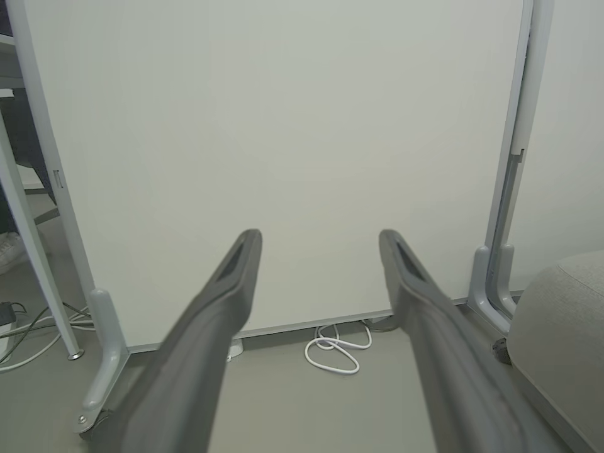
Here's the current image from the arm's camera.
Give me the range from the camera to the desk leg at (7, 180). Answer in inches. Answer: about 28.8 inches
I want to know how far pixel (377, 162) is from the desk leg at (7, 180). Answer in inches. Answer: about 33.6 inches
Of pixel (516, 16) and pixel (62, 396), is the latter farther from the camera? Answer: yes
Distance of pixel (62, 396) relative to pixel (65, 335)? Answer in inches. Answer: about 6.3 inches
